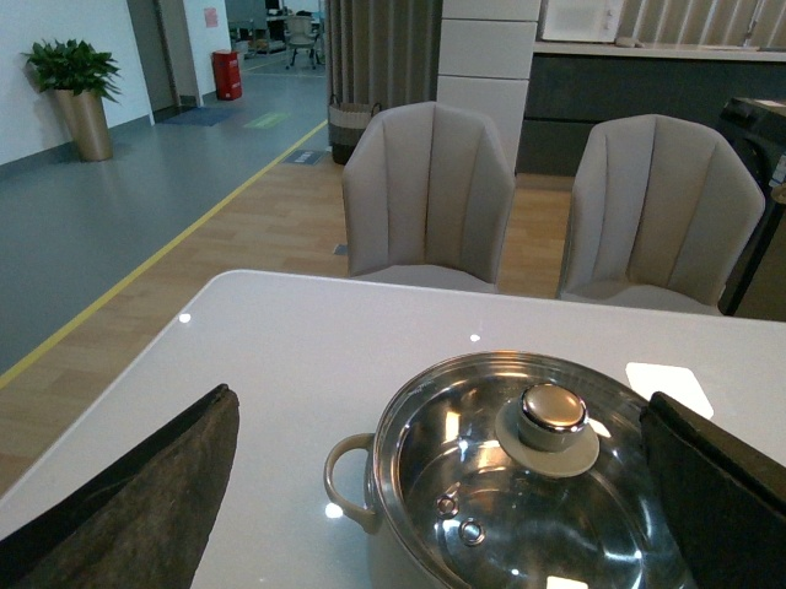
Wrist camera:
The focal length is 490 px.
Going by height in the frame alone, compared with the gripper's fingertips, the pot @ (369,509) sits lower.
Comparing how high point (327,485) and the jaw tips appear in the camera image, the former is lower.
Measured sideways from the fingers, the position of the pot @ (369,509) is 0.024m left.
